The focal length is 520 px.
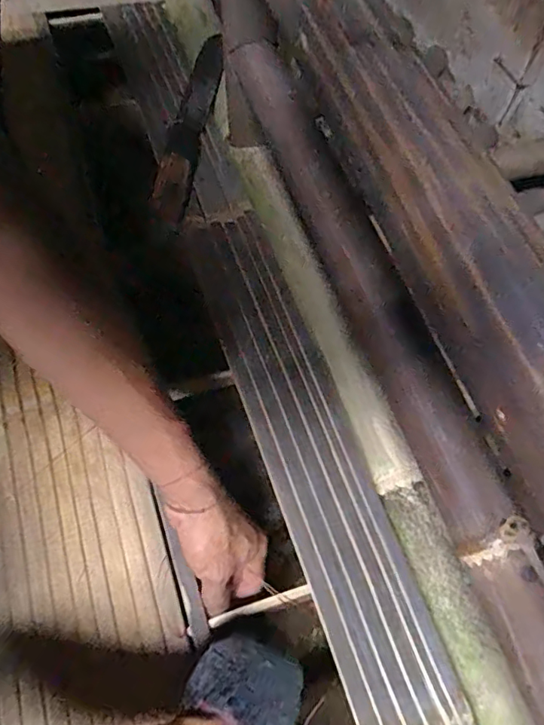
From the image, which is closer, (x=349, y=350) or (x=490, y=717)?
(x=490, y=717)

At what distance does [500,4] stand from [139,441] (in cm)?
107.9

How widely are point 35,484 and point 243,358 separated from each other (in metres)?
0.221

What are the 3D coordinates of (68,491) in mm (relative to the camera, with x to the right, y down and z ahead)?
(-179, 114, 453)

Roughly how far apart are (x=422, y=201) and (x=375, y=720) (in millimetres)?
373

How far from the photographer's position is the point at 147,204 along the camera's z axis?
0.606m

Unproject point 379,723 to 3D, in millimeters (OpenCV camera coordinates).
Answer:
(82, 274, 382)

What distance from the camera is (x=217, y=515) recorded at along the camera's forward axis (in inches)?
15.61

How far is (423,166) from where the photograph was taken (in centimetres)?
26.5

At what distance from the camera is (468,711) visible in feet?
1.241

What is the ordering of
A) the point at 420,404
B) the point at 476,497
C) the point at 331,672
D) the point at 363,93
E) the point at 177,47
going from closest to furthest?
the point at 363,93, the point at 476,497, the point at 420,404, the point at 331,672, the point at 177,47

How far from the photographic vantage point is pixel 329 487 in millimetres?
457

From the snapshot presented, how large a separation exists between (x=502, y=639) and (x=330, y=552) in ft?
0.504

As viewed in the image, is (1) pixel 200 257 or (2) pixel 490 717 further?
(1) pixel 200 257

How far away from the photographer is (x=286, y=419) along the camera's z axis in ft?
1.594

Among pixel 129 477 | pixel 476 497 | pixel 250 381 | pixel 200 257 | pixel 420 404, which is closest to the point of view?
pixel 476 497

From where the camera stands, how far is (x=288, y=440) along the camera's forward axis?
477 mm

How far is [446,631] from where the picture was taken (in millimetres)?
408

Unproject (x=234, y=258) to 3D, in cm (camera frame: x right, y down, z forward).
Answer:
(-4.1, -11.4, 57.6)

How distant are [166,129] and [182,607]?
55.9 centimetres

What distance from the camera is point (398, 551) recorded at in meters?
0.437

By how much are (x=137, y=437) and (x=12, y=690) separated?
0.218m

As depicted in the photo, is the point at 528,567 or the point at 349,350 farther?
the point at 349,350
